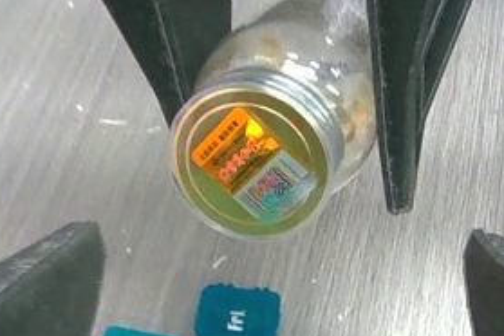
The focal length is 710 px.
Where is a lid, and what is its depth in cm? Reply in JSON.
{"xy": [252, 161], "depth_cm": 15.9}
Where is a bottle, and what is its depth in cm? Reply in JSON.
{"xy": [273, 134], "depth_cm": 15.6}
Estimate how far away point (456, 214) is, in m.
0.385
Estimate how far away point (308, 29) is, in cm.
18.5
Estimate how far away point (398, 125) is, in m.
0.183
